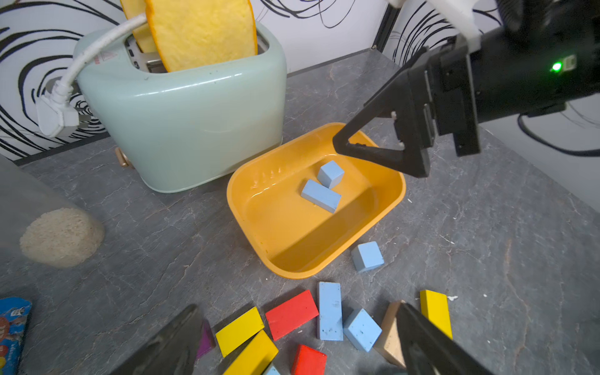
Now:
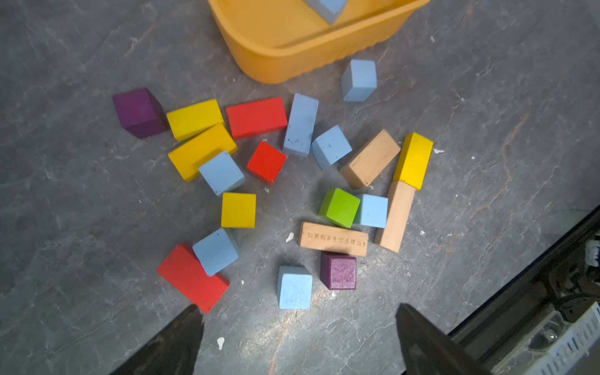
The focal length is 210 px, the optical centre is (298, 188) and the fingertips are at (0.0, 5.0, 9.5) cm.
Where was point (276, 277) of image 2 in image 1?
out of view
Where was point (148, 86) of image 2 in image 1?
[198, 305]
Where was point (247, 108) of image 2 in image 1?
[283, 308]
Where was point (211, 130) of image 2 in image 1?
[255, 339]
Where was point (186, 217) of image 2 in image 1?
out of view
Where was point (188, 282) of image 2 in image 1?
out of view
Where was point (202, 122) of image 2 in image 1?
[247, 333]
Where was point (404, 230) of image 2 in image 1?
out of view
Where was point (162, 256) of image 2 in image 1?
out of view
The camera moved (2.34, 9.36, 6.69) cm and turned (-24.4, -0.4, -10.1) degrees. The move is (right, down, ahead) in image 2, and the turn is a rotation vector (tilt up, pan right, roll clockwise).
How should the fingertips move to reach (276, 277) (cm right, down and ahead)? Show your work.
Same point in image 1: out of view, so can't triangulate
Depth ≈ 22.3 cm
Right of the camera ≈ -2.4 cm
Down from the camera ≈ 8.9 cm
From the fingertips = (right, down, depth) - fingertips = (-2.4, 8.9, 22.3) - (0.0, 5.0, 9.5) = (-2.4, 3.9, 12.8) cm
Between the fingers? no
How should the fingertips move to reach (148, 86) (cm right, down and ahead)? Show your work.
Same point in image 1: (198, 305)
Lens distortion: small, but non-square pixels can throw off triangulation
Depth ≈ 21.8 cm
Right of the camera ≈ -15.6 cm
Down from the camera ≈ -9.9 cm
From the fingertips = (right, down, depth) - fingertips = (-15.6, -9.9, 21.8) - (0.0, 5.0, 9.5) = (-15.6, -14.9, 12.3) cm
Between the fingers? no
